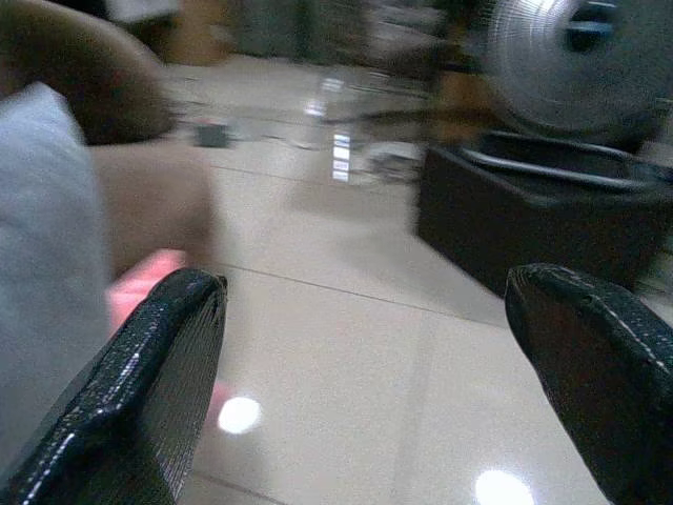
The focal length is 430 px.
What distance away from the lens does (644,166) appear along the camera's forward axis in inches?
41.69

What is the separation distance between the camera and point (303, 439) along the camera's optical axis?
2.751 ft

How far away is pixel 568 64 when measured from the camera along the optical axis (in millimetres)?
918

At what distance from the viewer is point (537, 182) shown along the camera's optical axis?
99.4cm

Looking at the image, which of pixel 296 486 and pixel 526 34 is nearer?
pixel 296 486

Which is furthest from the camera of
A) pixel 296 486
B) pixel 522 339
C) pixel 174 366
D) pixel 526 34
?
pixel 526 34

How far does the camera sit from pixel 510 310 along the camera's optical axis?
10.4 centimetres

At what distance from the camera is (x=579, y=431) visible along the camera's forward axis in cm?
7.9

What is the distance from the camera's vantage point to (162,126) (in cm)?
108.8

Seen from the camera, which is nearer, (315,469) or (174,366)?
(174,366)

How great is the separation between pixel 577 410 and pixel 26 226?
11.28 inches

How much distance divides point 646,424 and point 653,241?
1.204 metres

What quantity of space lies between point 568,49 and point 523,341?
1.021 m

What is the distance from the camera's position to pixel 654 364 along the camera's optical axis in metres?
0.062

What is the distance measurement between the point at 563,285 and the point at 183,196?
2.814 feet

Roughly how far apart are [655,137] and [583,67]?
393 mm

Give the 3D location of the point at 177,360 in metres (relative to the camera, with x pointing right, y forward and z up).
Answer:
(-0.026, 0.070, -0.018)

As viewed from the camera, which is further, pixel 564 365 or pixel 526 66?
pixel 526 66

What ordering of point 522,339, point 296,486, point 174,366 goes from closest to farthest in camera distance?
point 174,366, point 522,339, point 296,486

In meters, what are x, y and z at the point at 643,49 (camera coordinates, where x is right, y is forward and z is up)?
(0.617, 0.864, 0.397)

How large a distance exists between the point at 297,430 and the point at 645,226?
906 millimetres

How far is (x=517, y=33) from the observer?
0.968 meters

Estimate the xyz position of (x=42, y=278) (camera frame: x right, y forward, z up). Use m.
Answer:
(-0.176, 0.258, -0.018)
